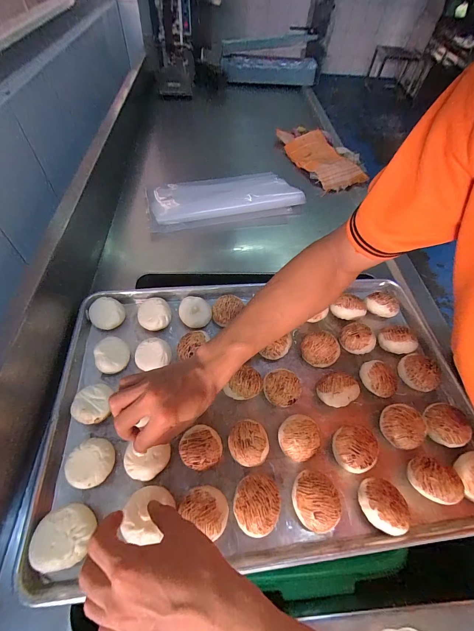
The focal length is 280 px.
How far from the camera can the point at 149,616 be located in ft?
0.646

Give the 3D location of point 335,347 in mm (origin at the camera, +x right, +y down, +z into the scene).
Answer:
(157, 51, 443)

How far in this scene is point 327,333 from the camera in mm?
455

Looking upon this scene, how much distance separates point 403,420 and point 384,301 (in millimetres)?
221

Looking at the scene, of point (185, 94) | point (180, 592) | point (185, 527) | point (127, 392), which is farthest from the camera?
point (185, 94)

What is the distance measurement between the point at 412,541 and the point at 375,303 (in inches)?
13.90

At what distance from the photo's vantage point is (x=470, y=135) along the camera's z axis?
208mm

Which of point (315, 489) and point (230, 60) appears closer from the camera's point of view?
point (315, 489)

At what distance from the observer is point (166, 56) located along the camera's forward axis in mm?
1045

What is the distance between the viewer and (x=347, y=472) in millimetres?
373

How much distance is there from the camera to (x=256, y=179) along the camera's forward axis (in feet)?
2.566

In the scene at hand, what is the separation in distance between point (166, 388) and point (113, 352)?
16.5cm

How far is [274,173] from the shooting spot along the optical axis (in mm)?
817

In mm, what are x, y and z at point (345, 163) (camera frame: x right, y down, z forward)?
(340, -475, 867)

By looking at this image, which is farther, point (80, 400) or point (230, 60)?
point (230, 60)

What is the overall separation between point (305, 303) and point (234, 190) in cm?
50.1

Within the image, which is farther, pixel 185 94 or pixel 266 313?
pixel 185 94

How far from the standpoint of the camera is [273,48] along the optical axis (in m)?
1.471

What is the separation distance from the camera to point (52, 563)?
28.5 centimetres

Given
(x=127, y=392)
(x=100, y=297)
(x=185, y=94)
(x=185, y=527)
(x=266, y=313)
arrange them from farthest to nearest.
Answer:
(x=185, y=94) → (x=100, y=297) → (x=266, y=313) → (x=127, y=392) → (x=185, y=527)

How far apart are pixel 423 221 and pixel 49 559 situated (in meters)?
0.507

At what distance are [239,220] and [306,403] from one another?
46.1 cm

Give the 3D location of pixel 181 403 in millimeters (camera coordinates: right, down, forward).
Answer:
(-60, 95, 297)
